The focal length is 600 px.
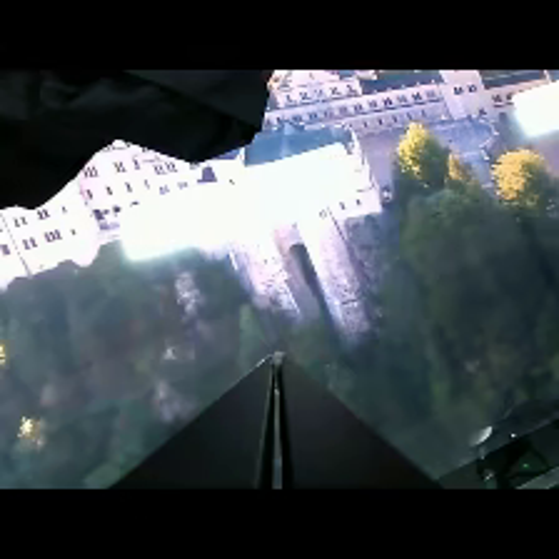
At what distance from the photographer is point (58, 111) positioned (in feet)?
1.432

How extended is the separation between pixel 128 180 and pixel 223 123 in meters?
0.096

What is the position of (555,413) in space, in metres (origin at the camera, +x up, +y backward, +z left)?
(-0.114, -0.551, -0.270)

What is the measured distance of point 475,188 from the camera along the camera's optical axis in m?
0.588

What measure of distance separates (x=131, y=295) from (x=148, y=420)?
10.4 cm

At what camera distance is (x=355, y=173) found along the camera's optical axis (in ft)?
1.856

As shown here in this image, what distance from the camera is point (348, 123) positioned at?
0.576m

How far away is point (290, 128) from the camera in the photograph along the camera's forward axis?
563 mm

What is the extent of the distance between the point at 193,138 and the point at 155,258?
10.7cm

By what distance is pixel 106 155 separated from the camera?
52.3cm

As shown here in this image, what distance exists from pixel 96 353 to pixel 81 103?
0.639 ft

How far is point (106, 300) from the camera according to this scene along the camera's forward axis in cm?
49.8

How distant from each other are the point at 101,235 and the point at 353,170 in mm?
239

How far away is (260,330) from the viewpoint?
0.517 meters

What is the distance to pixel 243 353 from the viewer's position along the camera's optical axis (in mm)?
511

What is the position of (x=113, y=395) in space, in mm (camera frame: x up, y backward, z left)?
(-86, -484, 119)

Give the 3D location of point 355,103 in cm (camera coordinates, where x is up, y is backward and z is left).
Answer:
(18.0, -58.2, -9.2)

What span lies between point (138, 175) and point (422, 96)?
294mm
